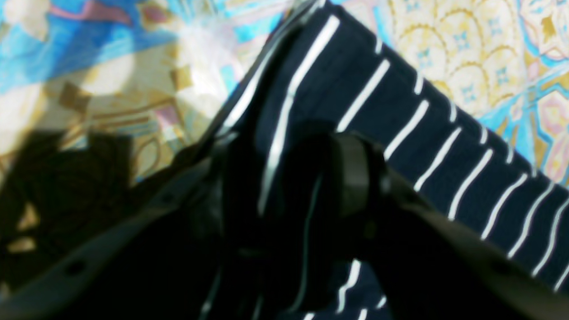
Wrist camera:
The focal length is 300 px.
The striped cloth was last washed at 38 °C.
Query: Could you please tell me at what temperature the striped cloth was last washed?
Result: The striped cloth was last washed at 38 °C.
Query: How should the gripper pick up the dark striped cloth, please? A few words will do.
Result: Pinch a raised fold gently.
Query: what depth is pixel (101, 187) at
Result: 0.106 m.
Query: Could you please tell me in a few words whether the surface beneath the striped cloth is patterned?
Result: Yes, it is patterned.
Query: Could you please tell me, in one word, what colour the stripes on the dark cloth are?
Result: White
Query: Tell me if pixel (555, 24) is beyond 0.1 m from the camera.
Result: Yes.
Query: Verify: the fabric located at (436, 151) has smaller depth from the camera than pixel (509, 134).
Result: Yes.
